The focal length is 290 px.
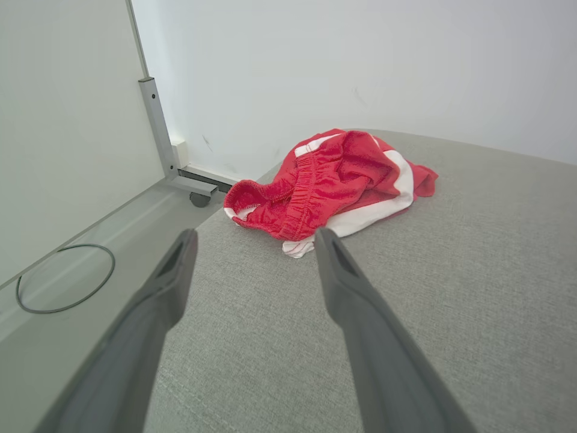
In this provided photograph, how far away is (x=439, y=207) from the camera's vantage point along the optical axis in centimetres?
30.6

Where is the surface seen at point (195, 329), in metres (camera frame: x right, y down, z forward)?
(-0.074, 0.089, 0.219)

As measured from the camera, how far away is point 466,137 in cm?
58.5

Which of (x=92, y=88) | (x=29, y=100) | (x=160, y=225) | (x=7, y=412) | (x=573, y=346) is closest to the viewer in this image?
(x=573, y=346)

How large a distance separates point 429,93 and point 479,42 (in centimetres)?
10.1

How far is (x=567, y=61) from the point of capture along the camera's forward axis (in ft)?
1.57

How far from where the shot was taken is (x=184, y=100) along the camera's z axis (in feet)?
2.72

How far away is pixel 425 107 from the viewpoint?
1.936ft

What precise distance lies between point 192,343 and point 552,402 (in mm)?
229

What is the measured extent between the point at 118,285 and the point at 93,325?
0.12 metres

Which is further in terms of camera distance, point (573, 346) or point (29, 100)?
point (29, 100)

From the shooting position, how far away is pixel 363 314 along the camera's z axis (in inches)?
2.98

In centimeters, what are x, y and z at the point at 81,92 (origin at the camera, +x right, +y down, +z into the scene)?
(-46.1, -28.0, 60.2)

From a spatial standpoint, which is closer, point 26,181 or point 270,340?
point 270,340

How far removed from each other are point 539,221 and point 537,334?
12.9 centimetres

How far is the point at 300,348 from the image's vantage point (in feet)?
0.66

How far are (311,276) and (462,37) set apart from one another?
515 millimetres

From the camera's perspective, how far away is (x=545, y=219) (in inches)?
11.35

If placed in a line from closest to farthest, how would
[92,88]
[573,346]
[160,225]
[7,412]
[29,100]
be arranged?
[573,346] < [7,412] < [29,100] < [92,88] < [160,225]

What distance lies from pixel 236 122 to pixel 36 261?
1.959ft

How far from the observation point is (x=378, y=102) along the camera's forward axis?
620mm

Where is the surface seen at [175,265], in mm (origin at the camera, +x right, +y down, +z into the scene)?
(-34, 15, 85)

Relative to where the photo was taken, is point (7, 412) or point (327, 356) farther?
point (7, 412)
